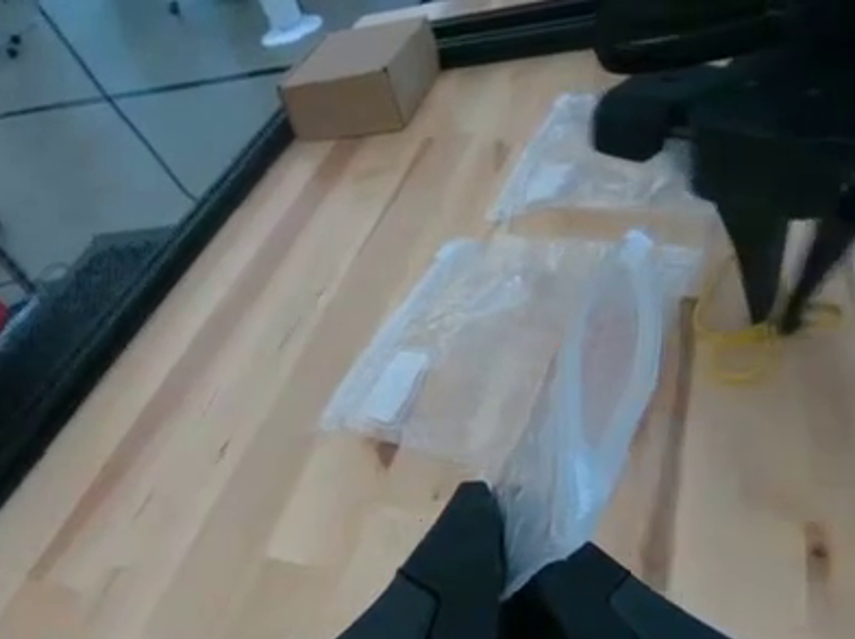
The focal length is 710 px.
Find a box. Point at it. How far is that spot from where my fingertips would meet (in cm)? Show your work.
Where the fingertips would meet: at (493, 521), depth ≈ 11.0 cm
Box: at (357, 88), depth ≈ 56.8 cm
Forward = object depth - fingertip depth = 56.8 - 11.0 = 45.8 cm
Right of the fingertips ≈ -6.6 cm
Down from the fingertips ≈ -27.0 cm
Total distance = √(forward² + right² + down²) = √(45.8² + (-6.6)² + (-27.0)²) = 53.6 cm
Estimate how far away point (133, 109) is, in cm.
318.2
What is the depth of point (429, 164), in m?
0.532
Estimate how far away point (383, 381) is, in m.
0.378
